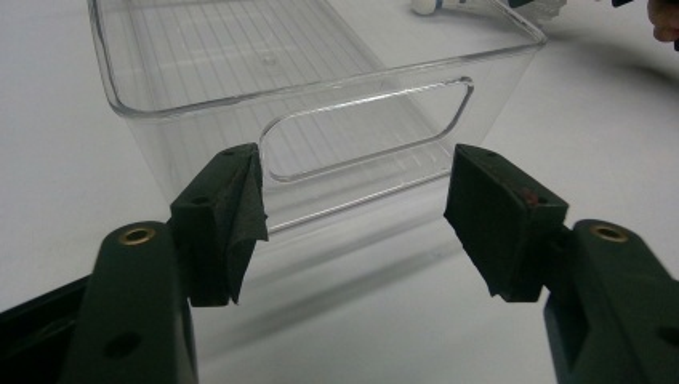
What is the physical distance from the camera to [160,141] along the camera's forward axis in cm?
9.4

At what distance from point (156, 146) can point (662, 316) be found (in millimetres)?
112

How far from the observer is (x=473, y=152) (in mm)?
96

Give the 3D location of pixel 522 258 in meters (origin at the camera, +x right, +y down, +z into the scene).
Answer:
(0.041, 0.015, 0.076)

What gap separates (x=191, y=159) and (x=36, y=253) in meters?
0.09

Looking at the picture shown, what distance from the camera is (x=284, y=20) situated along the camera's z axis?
0.28 meters

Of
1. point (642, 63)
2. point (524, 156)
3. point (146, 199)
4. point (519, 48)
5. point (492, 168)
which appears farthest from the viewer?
point (642, 63)

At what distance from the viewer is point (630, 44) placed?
33.0 centimetres

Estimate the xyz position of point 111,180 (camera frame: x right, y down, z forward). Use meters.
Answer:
(-0.108, -0.006, 0.164)

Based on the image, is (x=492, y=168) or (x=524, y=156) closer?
(x=492, y=168)

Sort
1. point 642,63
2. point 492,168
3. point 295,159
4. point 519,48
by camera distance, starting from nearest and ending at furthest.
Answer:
point 492,168, point 519,48, point 295,159, point 642,63

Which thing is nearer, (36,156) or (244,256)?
(244,256)

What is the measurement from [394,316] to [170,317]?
0.341 feet

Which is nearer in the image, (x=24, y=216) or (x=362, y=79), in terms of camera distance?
(x=362, y=79)

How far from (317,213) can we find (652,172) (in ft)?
0.71

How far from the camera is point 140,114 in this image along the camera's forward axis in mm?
85

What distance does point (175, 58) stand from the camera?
8.94 inches

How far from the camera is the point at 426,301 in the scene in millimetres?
147

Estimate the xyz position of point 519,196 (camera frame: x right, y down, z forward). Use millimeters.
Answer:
(40, 1, 76)

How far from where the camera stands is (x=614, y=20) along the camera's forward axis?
1.193 feet

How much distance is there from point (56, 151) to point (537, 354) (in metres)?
0.24

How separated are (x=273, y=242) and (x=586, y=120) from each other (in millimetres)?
235

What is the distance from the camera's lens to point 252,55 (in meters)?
0.24
